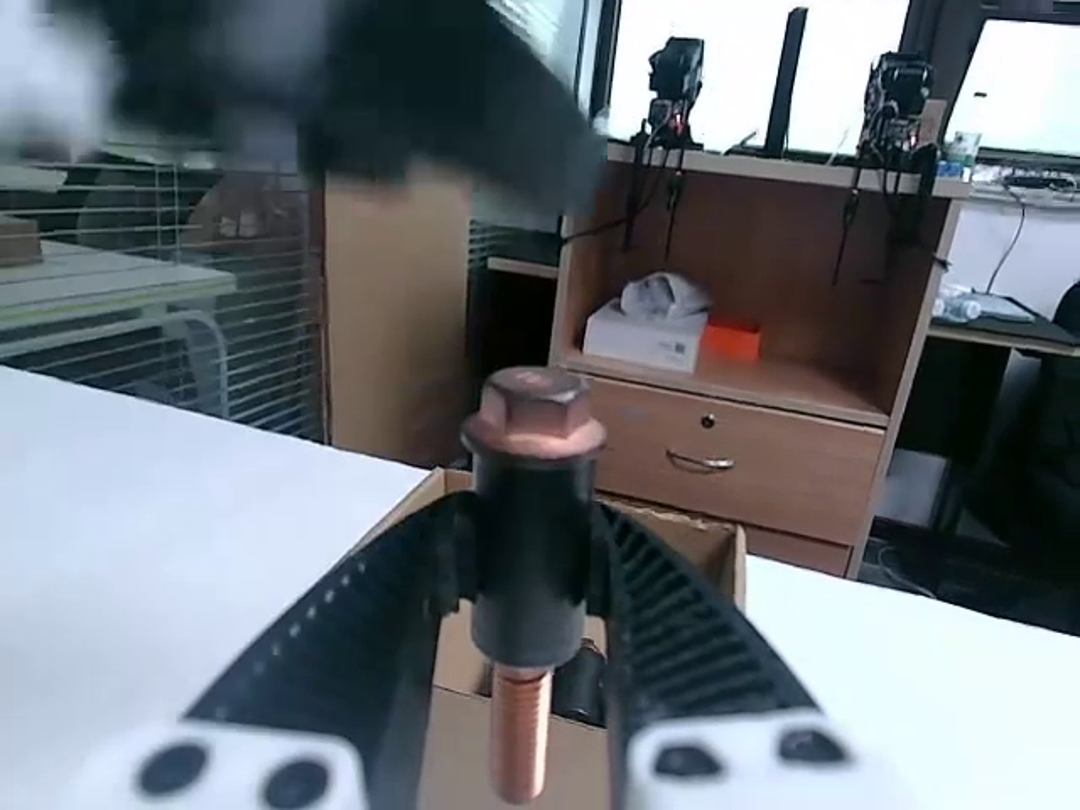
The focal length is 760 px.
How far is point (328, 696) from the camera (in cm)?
7.8
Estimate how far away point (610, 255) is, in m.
1.105
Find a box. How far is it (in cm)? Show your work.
Pixel: (662, 345)
Edge pixels: (587, 328), (699, 343)
Span in the image = √((699 - 587)² + (343 - 328)²) = 113 px
Physical span ≈ 14.9 cm
Distance = focal length × physical span / span in the image = 760 × 14.9 / 113 = 100.2 cm
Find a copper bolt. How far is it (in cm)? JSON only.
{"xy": [518, 691], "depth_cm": 12.9}
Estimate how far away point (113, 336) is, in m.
0.833
